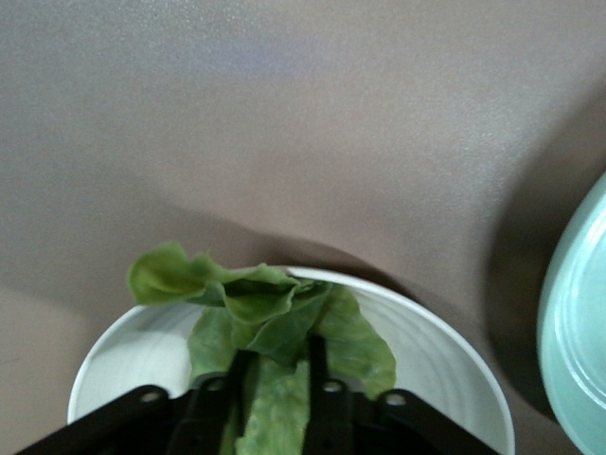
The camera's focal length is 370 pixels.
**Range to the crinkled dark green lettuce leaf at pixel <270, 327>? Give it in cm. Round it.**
It's roughly 13cm from the lens.

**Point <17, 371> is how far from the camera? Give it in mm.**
Approximately 187mm.

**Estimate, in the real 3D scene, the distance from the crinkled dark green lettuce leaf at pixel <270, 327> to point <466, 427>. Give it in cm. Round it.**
Estimated: 11cm.

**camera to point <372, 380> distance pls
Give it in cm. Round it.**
It's roughly 14cm from the lens.

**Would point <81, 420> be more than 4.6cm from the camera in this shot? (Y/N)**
Y

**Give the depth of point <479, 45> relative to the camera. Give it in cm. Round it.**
Its depth is about 13cm.

